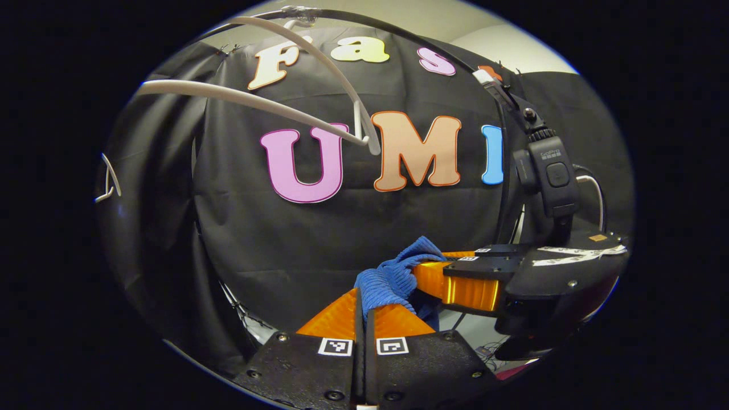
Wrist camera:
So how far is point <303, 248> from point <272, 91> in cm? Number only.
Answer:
67.4
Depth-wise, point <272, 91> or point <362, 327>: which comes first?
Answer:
point <362, 327>
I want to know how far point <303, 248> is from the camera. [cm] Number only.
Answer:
60.2
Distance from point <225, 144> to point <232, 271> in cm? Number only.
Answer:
60.0
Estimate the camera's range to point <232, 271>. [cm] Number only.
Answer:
60.3
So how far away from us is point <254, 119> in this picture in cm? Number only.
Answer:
50.8
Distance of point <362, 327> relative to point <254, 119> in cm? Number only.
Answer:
73.4
